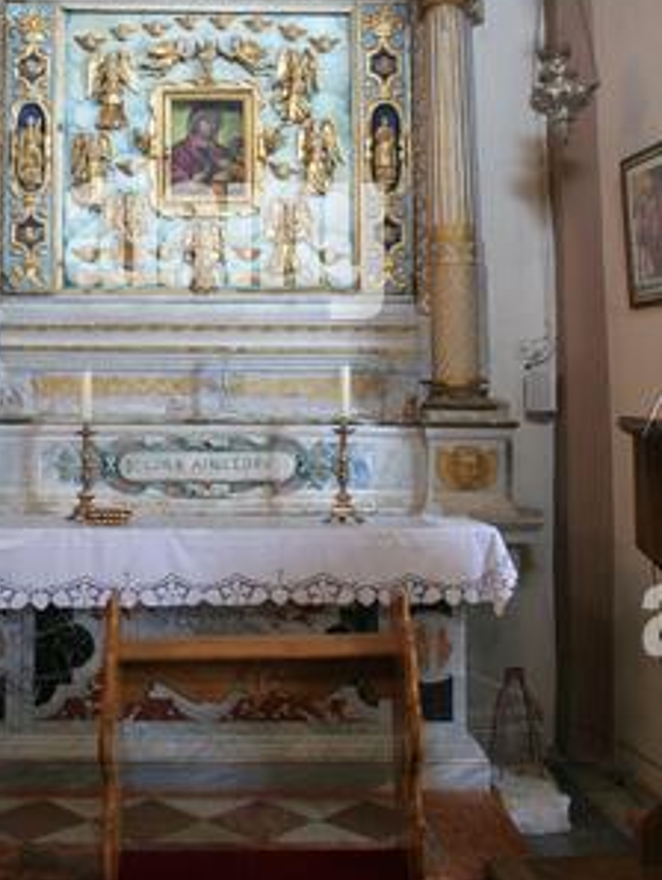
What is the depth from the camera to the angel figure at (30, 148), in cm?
571.5
